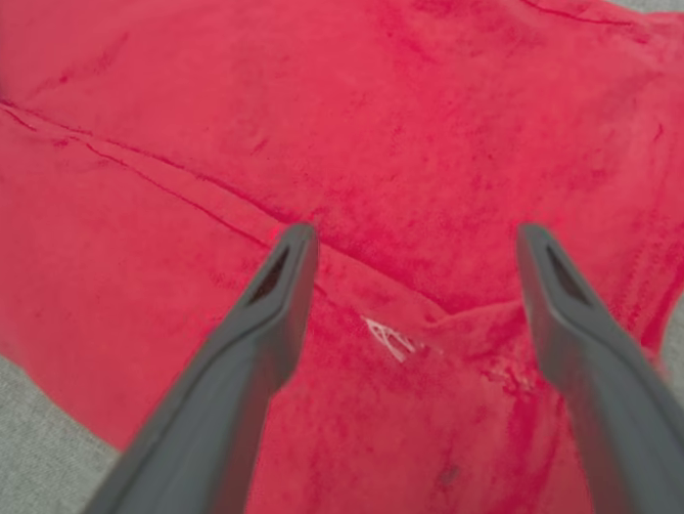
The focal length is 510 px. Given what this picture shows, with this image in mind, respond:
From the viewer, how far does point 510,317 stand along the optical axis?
0.151 metres

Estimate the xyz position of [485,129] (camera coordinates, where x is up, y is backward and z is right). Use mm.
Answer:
(48, -180, 53)

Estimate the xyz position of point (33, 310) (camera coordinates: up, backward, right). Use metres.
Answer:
(-0.018, -0.190, -0.107)

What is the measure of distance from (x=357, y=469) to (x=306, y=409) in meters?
0.023

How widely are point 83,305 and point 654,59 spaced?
23.3cm

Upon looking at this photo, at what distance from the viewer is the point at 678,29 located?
182 mm

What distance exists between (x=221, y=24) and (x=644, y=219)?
0.192 meters

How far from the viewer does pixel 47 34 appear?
244 millimetres

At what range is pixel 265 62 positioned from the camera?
0.693 feet

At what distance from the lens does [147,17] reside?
0.761 ft

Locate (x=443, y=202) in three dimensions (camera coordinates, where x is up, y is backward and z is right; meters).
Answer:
(0.019, -0.174, 0.036)

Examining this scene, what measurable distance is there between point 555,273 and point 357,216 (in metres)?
0.097

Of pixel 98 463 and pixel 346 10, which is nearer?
pixel 98 463

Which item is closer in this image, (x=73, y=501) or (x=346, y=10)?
(x=73, y=501)

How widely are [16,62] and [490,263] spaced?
23.3cm

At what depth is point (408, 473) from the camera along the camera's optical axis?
5.65 inches

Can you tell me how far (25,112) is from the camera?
224 millimetres

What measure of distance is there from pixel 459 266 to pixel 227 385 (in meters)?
0.106

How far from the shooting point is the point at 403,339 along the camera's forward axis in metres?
0.155

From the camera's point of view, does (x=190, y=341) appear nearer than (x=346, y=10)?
Yes

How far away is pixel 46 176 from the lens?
0.675ft
